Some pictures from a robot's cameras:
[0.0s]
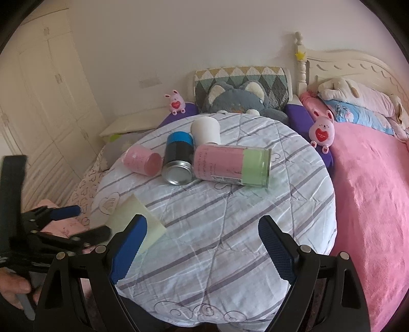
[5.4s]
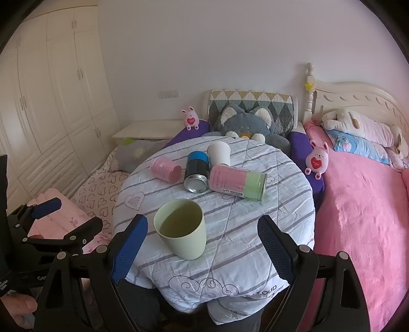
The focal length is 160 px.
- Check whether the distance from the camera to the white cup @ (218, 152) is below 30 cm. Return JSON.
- {"value": false}
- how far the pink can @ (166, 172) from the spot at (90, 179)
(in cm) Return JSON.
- {"value_cm": 131.5}
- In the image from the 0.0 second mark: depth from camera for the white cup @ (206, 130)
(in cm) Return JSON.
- {"value_cm": 33.1}
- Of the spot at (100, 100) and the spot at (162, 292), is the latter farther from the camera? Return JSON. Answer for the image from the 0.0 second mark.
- {"value": false}
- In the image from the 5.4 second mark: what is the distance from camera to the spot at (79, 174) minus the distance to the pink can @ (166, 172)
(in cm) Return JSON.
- {"value_cm": 108.0}
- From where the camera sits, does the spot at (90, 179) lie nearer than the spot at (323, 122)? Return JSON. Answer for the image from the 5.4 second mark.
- {"value": false}
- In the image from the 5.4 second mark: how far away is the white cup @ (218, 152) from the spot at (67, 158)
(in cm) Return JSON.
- {"value_cm": 178.6}
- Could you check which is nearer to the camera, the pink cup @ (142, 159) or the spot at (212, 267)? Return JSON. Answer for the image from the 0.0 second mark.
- {"value": "spot at (212, 267)"}
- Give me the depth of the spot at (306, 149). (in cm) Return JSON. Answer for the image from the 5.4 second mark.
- {"value_cm": 74.4}
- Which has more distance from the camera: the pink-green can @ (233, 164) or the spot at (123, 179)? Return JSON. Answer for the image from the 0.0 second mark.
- {"value": "spot at (123, 179)"}
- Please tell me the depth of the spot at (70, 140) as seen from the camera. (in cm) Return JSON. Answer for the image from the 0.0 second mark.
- {"value_cm": 131.5}
